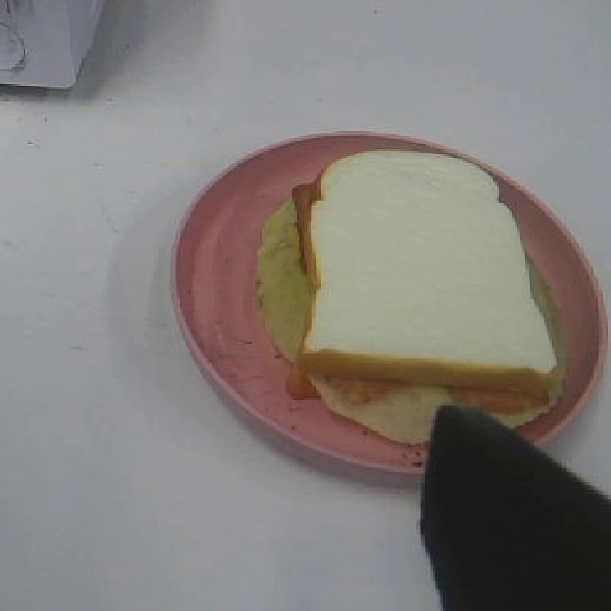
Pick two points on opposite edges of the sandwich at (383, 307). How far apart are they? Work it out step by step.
True size: about 12.3 cm
Edge pixels: (278, 345), (528, 257)
Size in pixels = sqrt((528 - 278)^2 + (345 - 257)^2) = 265 px
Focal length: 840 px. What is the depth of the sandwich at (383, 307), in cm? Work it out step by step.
Distance from the camera = focal length * true size / size in pixels = 840 * 12.3 / 265 = 39.0 cm
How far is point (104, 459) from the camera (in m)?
0.38
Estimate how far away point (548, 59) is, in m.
0.58
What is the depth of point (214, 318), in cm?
42.6
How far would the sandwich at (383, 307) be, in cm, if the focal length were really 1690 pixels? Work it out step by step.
Distance from the camera = focal length * true size / size in pixels = 1690 * 12.3 / 265 = 78.4 cm
